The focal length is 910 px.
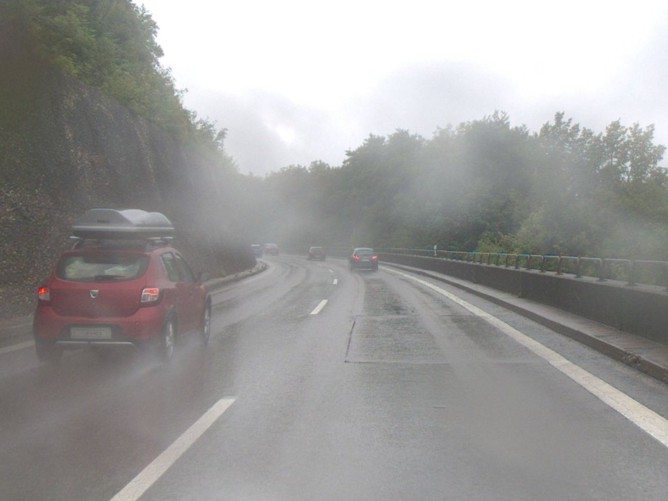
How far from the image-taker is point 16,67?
73.0 ft

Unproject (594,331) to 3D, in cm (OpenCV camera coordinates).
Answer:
(418, 124, 1447)

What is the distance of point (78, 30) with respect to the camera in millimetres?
30084

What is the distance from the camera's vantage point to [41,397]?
1035 cm

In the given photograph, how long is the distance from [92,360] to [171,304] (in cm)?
168

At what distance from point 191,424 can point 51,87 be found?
60.4 feet

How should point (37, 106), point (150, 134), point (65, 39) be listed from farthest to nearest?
point (150, 134) > point (65, 39) > point (37, 106)

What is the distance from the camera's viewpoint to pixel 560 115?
4403cm

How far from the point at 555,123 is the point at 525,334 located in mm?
30290

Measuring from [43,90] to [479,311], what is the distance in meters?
12.2

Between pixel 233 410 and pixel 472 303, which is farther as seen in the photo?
pixel 472 303

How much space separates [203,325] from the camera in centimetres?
1343

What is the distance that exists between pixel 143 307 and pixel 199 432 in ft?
11.0

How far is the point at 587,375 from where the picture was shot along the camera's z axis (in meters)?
10.8

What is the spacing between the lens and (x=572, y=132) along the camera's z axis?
43138 millimetres

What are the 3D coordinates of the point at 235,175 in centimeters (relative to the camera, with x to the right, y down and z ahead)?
(-711, -520, 6667)

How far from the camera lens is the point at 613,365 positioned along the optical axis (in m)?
11.8

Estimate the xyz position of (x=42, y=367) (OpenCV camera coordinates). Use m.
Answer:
(-3.24, 1.24, 10.39)

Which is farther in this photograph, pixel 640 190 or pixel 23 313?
pixel 23 313

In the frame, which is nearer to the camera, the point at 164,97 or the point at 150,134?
the point at 150,134

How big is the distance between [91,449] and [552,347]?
6865mm

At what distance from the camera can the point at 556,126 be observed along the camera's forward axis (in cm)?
4414

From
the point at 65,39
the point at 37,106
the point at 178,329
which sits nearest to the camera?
the point at 178,329
